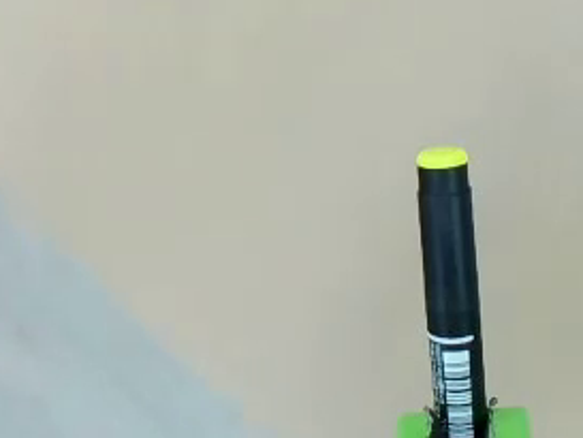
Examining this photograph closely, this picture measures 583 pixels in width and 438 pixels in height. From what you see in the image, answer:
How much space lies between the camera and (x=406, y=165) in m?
0.392

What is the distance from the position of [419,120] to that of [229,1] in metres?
0.121

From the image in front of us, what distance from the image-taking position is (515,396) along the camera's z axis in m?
0.403

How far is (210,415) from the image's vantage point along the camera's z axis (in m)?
1.595

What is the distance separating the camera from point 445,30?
0.367m

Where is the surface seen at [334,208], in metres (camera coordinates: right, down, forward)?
(0.023, -0.006, 0.413)

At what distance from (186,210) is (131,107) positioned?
6.8cm

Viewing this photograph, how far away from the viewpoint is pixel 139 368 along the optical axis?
1.626 meters

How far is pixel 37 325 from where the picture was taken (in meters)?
1.707

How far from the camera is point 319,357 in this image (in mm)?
441

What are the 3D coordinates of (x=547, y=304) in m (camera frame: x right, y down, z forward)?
(0.132, 0.045, 0.383)

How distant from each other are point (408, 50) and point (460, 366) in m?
0.272

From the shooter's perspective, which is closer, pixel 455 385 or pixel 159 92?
pixel 455 385

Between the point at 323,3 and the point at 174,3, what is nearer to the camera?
the point at 323,3

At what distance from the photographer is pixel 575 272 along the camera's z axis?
0.374 m

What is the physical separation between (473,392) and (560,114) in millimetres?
261

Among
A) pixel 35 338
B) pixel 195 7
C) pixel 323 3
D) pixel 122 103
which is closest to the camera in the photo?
pixel 323 3

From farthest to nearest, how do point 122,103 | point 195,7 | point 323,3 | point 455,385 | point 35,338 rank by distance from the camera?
point 35,338
point 122,103
point 195,7
point 323,3
point 455,385

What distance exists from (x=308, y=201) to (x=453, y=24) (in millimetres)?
123

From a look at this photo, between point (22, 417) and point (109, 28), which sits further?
point (22, 417)

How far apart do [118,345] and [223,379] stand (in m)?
1.220

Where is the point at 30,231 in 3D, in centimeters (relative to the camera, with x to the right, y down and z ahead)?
(-57.6, 2.7, 164.6)

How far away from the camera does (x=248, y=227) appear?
435 mm
